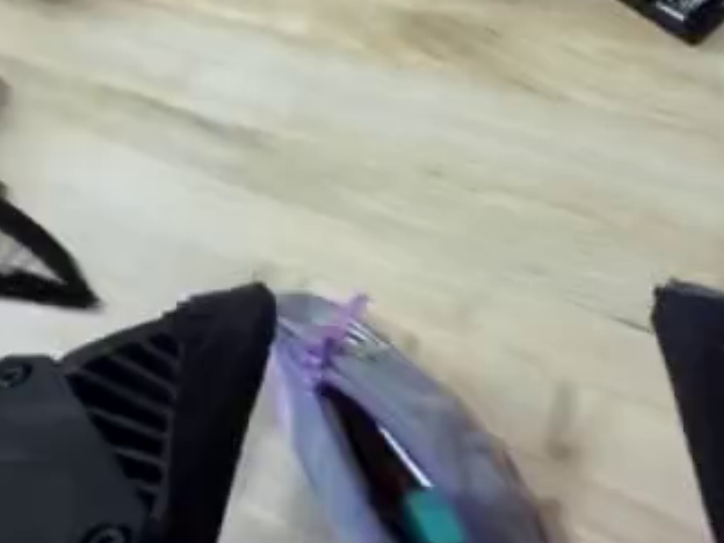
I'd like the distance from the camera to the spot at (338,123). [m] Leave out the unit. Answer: 0.605
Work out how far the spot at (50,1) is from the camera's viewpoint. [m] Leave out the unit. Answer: 0.786
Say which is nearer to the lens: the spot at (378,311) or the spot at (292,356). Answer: spot at (292,356)
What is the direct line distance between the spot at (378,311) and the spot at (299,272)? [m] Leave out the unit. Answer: 0.066
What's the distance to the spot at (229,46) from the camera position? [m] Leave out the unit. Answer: 0.681
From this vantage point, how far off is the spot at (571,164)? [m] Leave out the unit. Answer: 0.523
